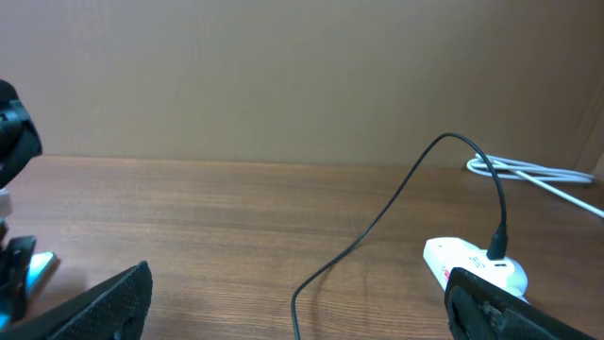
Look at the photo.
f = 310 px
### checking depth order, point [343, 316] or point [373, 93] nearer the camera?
point [343, 316]

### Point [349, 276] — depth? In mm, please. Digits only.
351

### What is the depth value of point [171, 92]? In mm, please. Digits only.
594

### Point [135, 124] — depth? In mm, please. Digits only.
628

